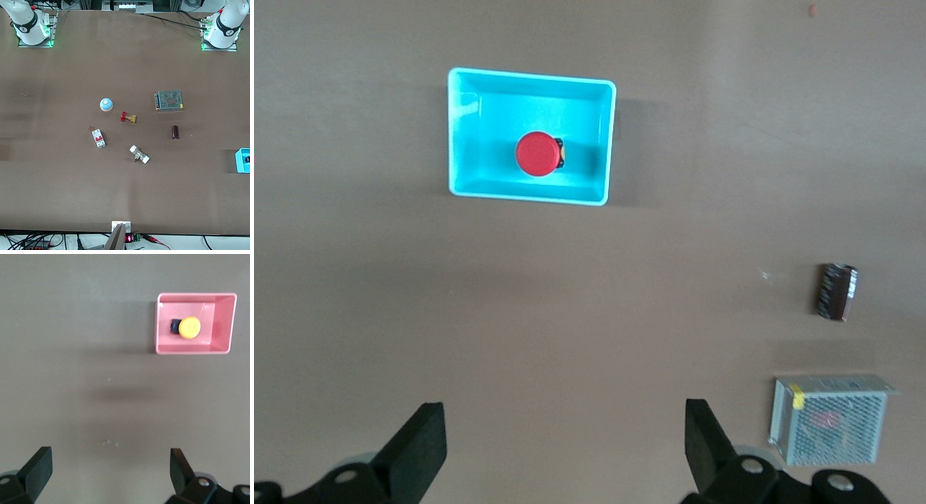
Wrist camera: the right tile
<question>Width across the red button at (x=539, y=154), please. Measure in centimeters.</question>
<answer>4.0 centimeters</answer>
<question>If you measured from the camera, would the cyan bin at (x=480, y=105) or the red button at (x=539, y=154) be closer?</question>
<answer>the red button</answer>
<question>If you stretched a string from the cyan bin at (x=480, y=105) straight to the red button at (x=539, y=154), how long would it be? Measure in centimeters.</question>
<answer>11.3 centimeters</answer>
